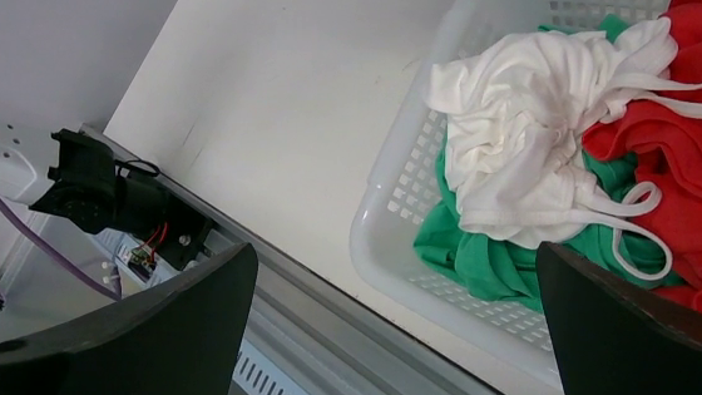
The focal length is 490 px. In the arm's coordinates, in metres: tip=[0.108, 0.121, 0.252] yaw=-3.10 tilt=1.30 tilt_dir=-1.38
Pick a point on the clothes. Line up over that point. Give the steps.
Clothes: at (523, 139)
Where the gripper would land: (535, 322)
Gap right in the image: about 0.013 m, ignoring height (the point only appears left of the landing spot because of the viewpoint)
Gap up in the image: about 0.101 m
Image right, in the arm's axes = (cos(yaw), sin(yaw)) = (cos(-3.10), sin(-3.10)) = (-0.999, -0.042)
Image up, in the arm's axes = (-sin(yaw), cos(yaw)) = (0.042, -0.999)
Move = gap right * image right + gap up * image up = 0.013 * (-0.999, -0.042) + 0.101 * (0.042, -0.999) = (-0.009, -0.101) m
Goal = tip + move = (0.108, 0.121) + (-0.009, -0.101) = (0.099, 0.020) m
Length of the move = sqrt((-0.009)^2 + (-0.101)^2) = 0.101 m
Lined up already (within 0.02 m)? 0.101 >= 0.02, so no
